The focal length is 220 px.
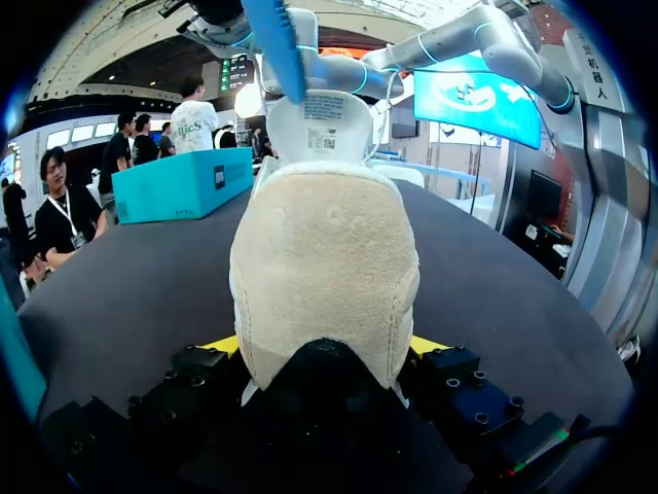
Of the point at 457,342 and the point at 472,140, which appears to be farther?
the point at 472,140

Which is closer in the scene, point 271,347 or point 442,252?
point 271,347

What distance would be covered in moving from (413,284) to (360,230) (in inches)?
1.10

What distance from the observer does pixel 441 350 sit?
77 millimetres

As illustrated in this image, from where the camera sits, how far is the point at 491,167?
6.158ft

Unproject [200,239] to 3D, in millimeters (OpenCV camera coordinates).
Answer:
(-198, -20, 301)

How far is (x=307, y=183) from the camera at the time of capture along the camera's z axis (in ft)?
0.23

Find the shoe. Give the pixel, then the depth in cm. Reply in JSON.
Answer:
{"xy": [324, 268], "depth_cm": 6.7}

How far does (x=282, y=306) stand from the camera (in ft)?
0.22

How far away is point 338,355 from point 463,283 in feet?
0.71

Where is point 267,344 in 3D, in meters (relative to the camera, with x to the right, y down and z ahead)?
(-0.020, 0.031, 0.067)

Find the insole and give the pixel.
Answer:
(277, 41)

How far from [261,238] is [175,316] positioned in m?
0.16

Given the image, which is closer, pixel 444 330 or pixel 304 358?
pixel 304 358

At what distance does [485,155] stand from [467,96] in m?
1.35

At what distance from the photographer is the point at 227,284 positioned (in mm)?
205

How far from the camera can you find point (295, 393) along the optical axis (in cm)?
6.0

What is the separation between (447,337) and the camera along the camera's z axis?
148 millimetres

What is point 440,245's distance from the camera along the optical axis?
0.30m
